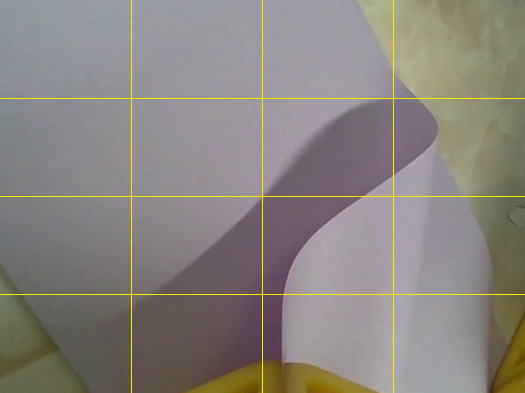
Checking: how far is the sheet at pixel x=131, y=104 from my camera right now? 0.095 m
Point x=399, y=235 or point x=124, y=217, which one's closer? point x=124, y=217
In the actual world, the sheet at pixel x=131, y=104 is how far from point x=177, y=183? 0.017 m
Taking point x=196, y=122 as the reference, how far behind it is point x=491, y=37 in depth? 0.057 m
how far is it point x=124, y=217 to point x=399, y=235 0.066 m
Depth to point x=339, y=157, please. 0.119 m
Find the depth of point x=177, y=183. 0.098 m
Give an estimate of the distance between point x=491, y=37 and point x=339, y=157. 0.077 m
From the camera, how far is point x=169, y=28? 0.100 m
